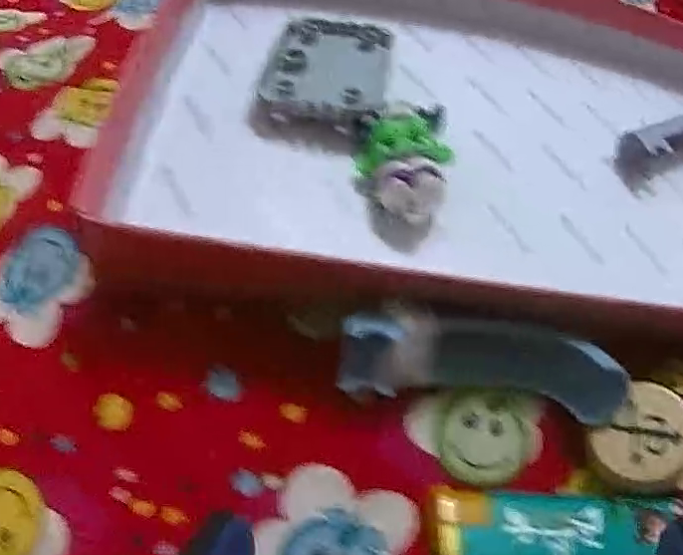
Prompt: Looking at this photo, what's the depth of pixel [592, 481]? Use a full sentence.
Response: The distance between the lens and pixel [592, 481] is 15.1 cm.

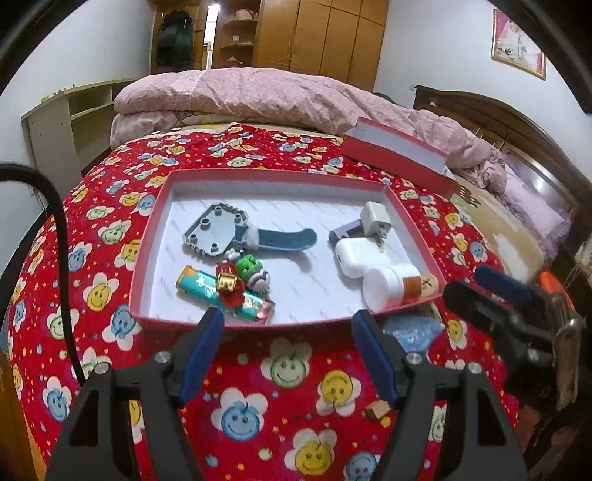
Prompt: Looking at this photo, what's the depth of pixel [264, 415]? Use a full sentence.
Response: The distance between the lens and pixel [264, 415] is 12.8 cm.

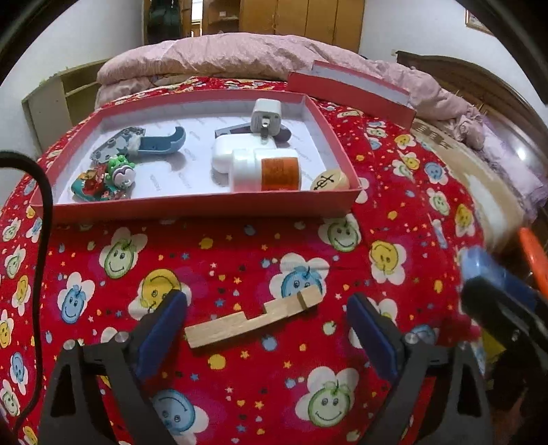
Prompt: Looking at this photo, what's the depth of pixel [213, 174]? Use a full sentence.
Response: The distance between the lens and pixel [213, 174] is 17.0 cm.

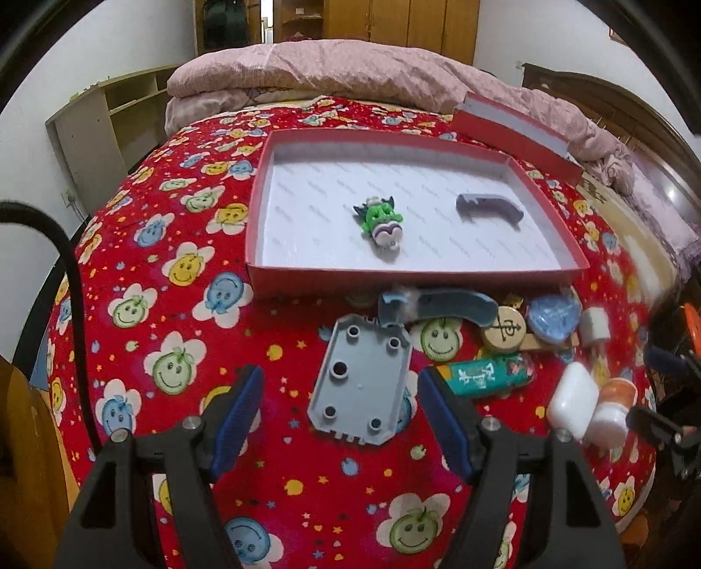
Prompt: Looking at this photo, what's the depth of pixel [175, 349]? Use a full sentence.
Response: The distance between the lens and pixel [175, 349] is 14.0 cm.

